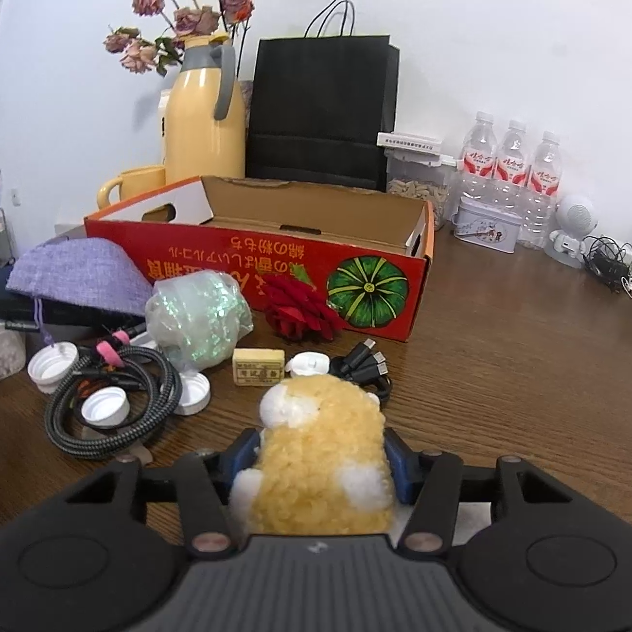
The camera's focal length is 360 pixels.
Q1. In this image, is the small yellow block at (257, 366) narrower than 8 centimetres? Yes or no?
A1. yes

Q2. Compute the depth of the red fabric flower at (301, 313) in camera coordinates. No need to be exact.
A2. It's 24 centimetres away.

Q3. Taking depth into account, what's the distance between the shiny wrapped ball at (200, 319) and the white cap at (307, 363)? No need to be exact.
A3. It comes to 7 centimetres.

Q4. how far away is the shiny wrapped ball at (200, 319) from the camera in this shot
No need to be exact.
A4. I'd say 20 centimetres.

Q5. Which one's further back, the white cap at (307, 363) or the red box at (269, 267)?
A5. The red box is further.

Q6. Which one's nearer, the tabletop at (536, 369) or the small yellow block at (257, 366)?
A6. The small yellow block, it seems.

